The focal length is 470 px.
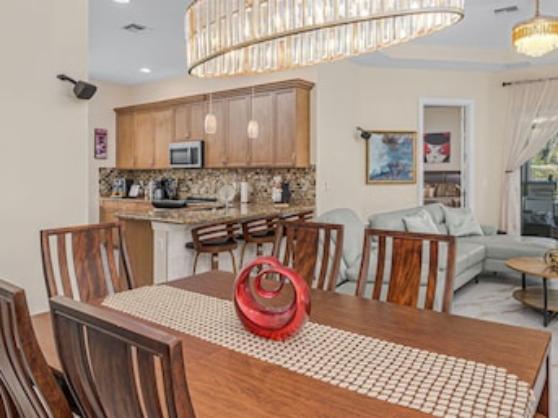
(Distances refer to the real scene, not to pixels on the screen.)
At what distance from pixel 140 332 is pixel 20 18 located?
2.81m

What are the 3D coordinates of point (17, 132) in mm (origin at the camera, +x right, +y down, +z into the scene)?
(-1558, -461, 2901)

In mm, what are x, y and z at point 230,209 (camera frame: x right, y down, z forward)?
(-533, -4, 5286)

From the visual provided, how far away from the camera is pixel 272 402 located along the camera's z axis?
1158mm

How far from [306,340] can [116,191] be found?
704 cm

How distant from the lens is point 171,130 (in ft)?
23.3

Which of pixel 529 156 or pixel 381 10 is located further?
pixel 529 156

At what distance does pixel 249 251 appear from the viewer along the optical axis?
4575 millimetres

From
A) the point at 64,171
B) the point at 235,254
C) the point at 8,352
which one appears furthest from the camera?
the point at 235,254

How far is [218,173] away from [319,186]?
191 centimetres

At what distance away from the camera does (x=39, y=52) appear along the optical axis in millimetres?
2974

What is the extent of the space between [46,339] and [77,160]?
5.94 feet

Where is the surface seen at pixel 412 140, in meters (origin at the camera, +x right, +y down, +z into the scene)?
(1.86, -0.95, 6.33)

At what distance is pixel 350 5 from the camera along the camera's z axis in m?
1.44

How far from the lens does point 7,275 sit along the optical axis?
9.47 ft

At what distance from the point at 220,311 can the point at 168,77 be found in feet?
20.0

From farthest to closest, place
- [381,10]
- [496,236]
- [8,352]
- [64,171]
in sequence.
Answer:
[496,236] → [64,171] → [381,10] → [8,352]

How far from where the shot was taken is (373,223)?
4.78m

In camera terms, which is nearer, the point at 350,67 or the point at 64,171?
the point at 64,171

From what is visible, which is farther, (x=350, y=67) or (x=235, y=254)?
(x=350, y=67)

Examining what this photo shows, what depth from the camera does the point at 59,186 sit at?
10.2 feet

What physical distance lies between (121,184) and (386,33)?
6932mm

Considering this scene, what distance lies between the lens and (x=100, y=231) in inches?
95.1
